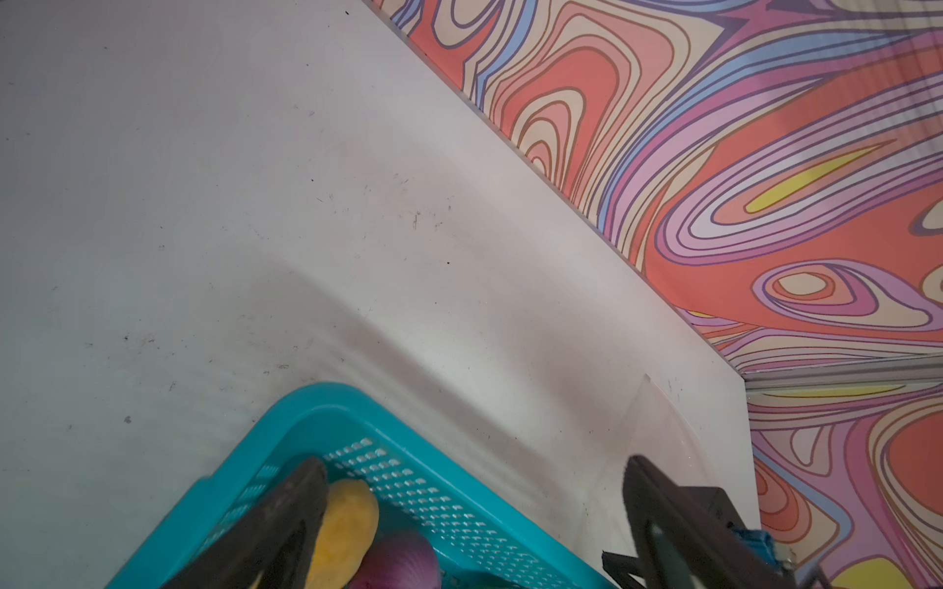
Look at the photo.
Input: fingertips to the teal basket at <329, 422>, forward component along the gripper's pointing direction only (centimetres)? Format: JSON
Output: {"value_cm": 7.7}
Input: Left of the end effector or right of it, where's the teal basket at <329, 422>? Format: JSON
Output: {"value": "left"}
